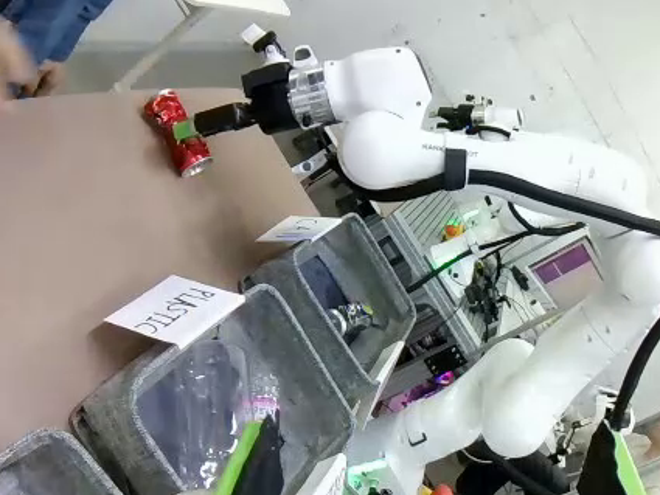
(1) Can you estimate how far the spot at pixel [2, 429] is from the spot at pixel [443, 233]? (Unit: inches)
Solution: 80.7 in.
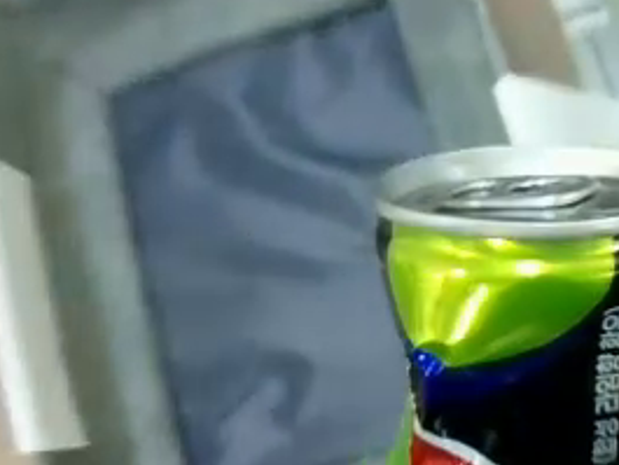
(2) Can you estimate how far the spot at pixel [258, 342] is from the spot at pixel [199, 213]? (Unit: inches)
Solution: 2.8 in.
